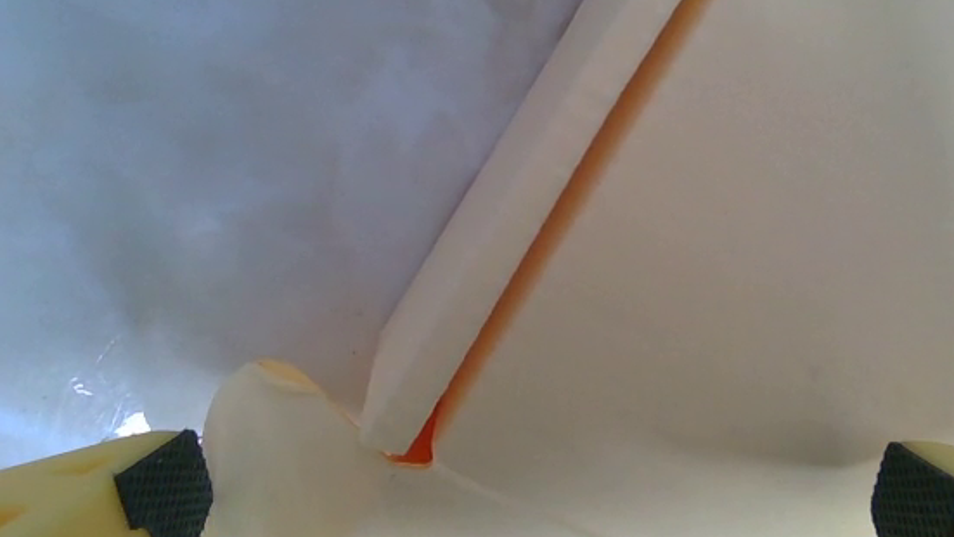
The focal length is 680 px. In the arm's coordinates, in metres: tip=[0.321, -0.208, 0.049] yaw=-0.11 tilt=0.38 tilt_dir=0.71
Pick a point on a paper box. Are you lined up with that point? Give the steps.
Paper box: at (825, 234)
Spot straight below the gripper: (526, 440)
Gap right in the image ≈ 0.047 m
Gap up in the image ≈ 0.030 m
Image right, in the arm's axes = (cos(yaw), sin(yaw)) = (cos(-0.11), sin(-0.11)) = (0.994, -0.110)
Image up, in the arm's axes = (-sin(yaw), cos(yaw)) = (0.110, 0.994)
Move = gap right × image right + gap up × image up = 0.047 × (0.994, -0.110) + 0.030 × (0.110, 0.994) = (0.050, 0.025) m
Goal = tip + move = (0.321, -0.208) + (0.050, 0.025) = (0.371, -0.183) m
Length of the move = √(0.050² + 0.025²) = 0.056 m
Lined up (within 0.02 m)? 0.056 ≥ 0.02, so no
